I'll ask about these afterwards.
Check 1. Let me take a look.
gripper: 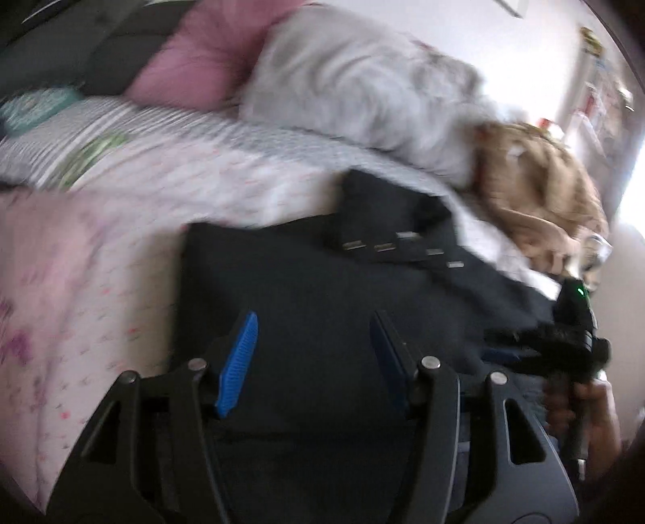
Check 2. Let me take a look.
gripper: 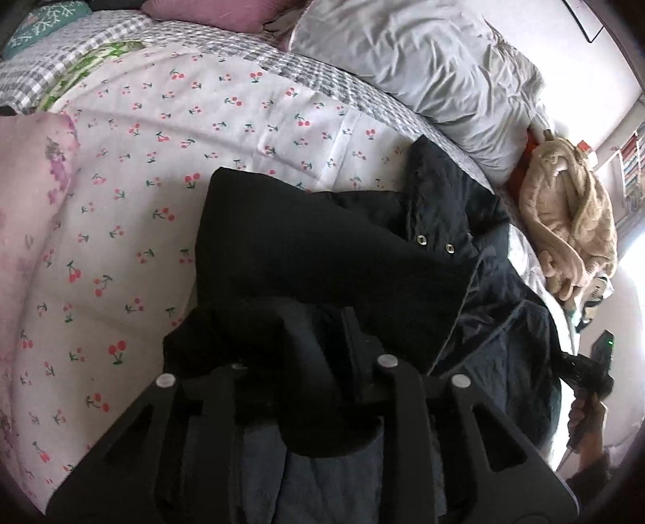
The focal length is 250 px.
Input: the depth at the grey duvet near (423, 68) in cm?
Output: Approximately 37.2cm.
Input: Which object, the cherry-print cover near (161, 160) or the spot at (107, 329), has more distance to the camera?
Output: The cherry-print cover near (161, 160).
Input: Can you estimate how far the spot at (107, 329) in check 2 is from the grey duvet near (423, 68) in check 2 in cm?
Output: Approximately 63.0cm.
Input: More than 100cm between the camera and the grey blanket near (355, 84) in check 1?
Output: No.
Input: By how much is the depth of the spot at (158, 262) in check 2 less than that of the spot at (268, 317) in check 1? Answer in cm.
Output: 6.3cm.
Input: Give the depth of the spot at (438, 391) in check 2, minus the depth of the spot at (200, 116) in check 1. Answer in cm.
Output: -44.4cm.
